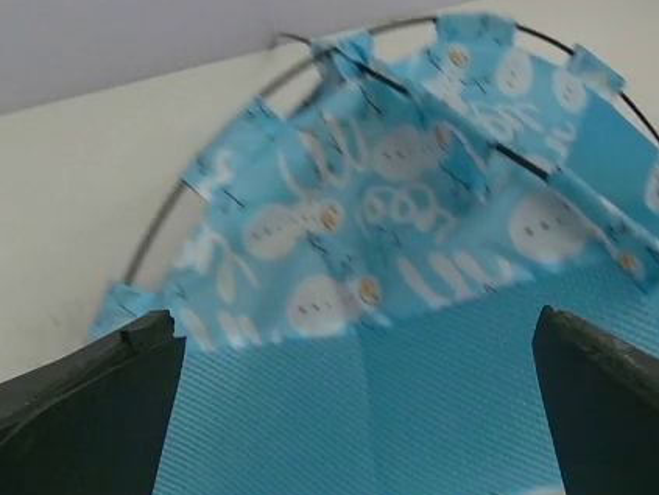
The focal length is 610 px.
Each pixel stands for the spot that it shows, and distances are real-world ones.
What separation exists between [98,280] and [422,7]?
0.475 metres

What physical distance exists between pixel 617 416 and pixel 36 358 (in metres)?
0.478

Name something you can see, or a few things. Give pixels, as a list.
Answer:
- fabric (440, 290)

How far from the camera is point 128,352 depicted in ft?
0.391

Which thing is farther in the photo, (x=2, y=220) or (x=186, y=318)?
(x=2, y=220)

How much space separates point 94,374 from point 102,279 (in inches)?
17.59

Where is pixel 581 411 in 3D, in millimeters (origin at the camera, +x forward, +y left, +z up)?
(117, -49, -32)

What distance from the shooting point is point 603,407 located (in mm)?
106

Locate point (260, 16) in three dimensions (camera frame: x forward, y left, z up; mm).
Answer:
(626, 70, 232)

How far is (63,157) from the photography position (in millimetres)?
581

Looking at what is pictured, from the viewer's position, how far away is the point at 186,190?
1.888 ft

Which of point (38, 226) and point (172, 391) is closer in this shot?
point (172, 391)

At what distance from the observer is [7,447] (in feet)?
0.261

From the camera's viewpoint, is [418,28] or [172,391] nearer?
[172,391]

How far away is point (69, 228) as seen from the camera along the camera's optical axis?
0.546m

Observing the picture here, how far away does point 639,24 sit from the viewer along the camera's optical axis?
76.4 cm

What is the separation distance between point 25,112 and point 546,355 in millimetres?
593

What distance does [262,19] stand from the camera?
2.064 ft
